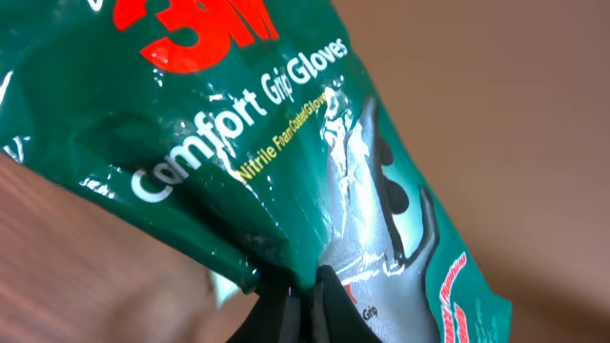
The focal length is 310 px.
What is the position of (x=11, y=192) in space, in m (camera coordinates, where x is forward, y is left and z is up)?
(0.321, 0.309, -0.021)

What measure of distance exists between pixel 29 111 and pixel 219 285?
533mm

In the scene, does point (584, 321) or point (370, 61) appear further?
point (584, 321)

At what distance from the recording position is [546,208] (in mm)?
619

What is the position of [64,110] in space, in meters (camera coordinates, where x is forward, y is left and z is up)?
(0.068, 0.054, 0.014)

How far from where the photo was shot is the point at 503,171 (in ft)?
2.017

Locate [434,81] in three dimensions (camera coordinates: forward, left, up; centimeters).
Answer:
(56.4, -23.4, 16.7)

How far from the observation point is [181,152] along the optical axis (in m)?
0.074

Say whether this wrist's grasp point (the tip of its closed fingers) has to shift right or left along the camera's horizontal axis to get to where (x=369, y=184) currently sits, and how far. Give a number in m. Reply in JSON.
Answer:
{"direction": "right", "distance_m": 0.025}

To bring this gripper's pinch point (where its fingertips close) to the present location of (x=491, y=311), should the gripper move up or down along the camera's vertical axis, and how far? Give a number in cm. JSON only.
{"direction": "down", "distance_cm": 4.7}

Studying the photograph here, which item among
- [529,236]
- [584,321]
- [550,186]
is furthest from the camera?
[584,321]

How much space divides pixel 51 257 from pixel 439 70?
0.629 meters

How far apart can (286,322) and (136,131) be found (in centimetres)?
5.5

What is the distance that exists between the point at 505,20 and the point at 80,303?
0.688 metres

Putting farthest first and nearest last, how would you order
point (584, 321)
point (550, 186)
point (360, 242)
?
1. point (584, 321)
2. point (550, 186)
3. point (360, 242)

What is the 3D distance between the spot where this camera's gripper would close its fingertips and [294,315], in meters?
0.026

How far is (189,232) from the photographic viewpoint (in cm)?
7.5

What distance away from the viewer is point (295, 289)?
76 mm

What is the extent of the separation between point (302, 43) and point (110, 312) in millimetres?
457

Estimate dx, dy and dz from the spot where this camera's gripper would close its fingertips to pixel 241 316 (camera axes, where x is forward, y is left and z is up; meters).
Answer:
(0.497, 0.124, -0.243)

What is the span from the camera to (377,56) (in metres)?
0.591

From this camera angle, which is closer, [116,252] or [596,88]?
[116,252]

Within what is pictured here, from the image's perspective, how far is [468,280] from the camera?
0.542 feet

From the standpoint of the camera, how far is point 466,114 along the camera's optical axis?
1.891ft

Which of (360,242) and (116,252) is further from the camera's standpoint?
(116,252)

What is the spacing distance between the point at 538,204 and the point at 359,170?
68.3 cm

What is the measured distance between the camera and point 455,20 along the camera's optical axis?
1.573ft
